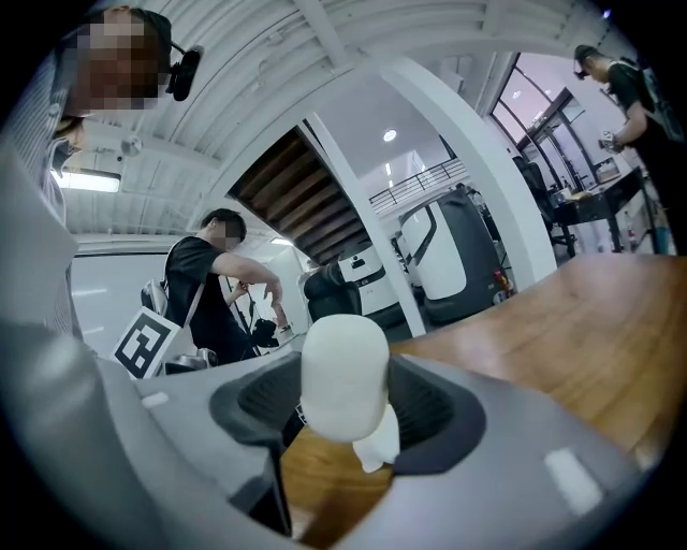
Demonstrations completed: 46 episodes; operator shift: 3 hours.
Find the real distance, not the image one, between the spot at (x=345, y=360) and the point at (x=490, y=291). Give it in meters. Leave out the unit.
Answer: 1.48
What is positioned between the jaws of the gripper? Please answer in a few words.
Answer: A smooth, rounded white object
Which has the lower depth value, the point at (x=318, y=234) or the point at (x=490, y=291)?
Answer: point at (x=490, y=291)
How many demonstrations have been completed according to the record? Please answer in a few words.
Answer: 46 episodes
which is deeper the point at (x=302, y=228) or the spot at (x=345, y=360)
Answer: point at (x=302, y=228)
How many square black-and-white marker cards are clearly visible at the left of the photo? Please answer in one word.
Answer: One
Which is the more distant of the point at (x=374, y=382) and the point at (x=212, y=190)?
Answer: point at (x=212, y=190)
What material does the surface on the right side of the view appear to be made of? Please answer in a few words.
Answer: Brown wood
